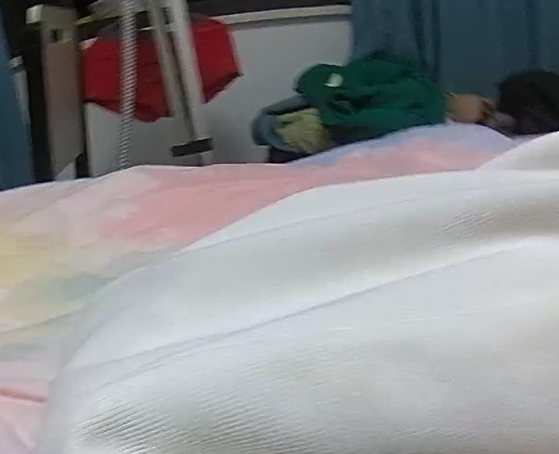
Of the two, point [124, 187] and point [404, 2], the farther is point [404, 2].
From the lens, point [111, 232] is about 0.565m away.
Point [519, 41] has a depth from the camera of 1.768m.
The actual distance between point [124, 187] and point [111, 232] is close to 0.101m.
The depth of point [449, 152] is 0.675m.
